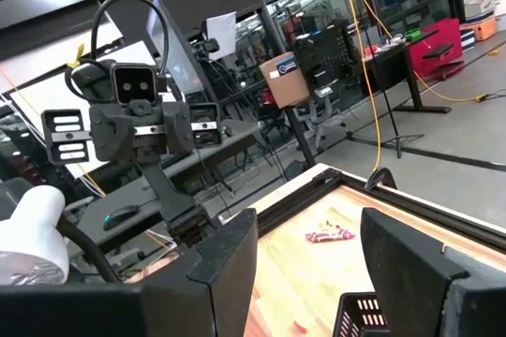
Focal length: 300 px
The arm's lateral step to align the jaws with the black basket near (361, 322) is 0.09 m right.
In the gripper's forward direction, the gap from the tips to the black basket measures 0.20 m.
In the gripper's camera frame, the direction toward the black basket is down.
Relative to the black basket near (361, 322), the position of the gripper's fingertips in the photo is higher.
